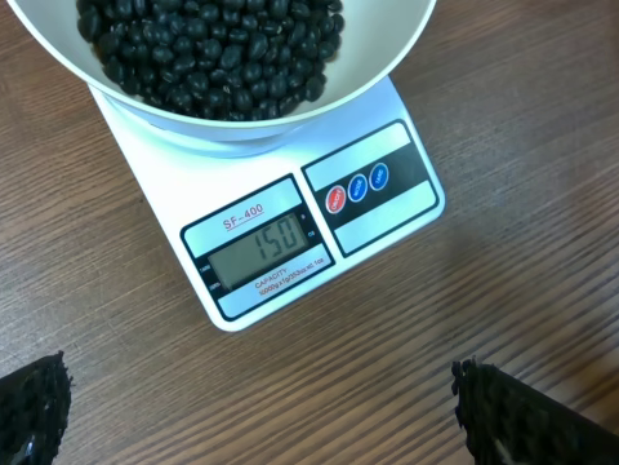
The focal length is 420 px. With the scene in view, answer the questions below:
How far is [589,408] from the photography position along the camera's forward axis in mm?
283

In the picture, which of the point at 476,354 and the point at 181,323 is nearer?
the point at 181,323

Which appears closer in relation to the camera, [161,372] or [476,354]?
[161,372]

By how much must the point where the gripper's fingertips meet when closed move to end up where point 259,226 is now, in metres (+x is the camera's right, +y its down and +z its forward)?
(-0.017, -0.037, 0.127)

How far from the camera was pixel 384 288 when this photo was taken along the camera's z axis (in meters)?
0.257

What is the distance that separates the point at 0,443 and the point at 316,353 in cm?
18.8

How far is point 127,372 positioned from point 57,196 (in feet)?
0.338

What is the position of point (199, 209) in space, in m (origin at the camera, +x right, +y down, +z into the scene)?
(-0.057, -0.012, 0.213)

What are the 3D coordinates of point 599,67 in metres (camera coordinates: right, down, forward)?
(0.201, -0.115, 0.309)

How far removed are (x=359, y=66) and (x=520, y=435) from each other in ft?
0.521

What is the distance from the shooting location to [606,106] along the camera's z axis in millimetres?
307

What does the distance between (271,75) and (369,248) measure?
107 mm

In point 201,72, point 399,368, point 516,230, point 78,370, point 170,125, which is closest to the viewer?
point 170,125

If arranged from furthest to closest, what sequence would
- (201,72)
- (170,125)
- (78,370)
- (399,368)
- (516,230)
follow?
(516,230)
(399,368)
(78,370)
(201,72)
(170,125)

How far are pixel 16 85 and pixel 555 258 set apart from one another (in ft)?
1.129

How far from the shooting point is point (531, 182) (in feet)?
0.944

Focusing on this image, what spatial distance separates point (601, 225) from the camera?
0.297m

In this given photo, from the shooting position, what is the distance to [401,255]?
0.262 meters

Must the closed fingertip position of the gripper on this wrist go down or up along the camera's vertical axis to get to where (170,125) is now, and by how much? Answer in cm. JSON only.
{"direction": "up", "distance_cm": 7.3}

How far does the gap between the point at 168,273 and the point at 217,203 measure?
5.0cm

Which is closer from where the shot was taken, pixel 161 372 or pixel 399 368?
pixel 161 372

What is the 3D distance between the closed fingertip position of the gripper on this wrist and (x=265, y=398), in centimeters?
15.3

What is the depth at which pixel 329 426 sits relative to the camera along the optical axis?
242 mm

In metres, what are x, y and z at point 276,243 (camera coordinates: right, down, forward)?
(-0.018, 0.006, 0.224)

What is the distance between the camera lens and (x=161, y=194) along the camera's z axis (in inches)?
8.23

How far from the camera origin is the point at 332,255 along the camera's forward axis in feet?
0.767

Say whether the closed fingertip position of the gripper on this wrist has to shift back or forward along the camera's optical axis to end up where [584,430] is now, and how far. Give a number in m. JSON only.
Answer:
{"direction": "back", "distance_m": 0.026}
